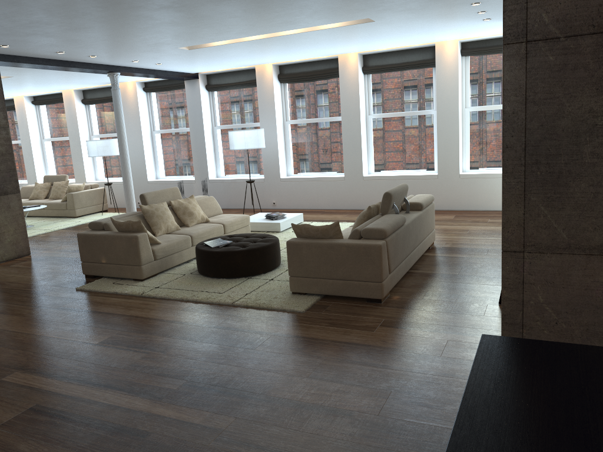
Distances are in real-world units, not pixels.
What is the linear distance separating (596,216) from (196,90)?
1025 cm

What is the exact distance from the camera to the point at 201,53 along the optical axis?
28.1 feet

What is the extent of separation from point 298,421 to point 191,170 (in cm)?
1001

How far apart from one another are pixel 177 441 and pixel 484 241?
5416 mm

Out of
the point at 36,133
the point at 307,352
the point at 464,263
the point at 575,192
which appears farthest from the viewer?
the point at 36,133

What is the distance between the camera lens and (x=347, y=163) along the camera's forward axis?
1038cm

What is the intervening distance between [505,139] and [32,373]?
372 cm

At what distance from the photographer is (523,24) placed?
2421mm

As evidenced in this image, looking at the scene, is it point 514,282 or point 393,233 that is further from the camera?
point 393,233

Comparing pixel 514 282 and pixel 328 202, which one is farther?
pixel 328 202

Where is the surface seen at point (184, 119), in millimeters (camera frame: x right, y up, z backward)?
(-2763, 2500, -12283)

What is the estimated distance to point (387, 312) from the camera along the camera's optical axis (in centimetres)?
475

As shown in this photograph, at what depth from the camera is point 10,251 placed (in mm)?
7994

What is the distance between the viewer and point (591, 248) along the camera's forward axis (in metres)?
2.48

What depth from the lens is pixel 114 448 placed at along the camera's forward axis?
2.95 meters

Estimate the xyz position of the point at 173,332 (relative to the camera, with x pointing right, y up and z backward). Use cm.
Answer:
(-113, -95, -462)

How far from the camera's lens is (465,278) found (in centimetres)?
559

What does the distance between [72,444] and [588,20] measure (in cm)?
346

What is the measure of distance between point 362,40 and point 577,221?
6585 millimetres

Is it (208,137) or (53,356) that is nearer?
(53,356)

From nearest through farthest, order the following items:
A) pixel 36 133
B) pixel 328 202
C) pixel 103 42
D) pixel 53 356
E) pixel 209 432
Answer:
pixel 209 432 < pixel 53 356 < pixel 103 42 < pixel 328 202 < pixel 36 133

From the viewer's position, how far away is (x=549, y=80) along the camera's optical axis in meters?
2.42

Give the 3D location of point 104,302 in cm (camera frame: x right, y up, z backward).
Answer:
(-212, -82, -562)
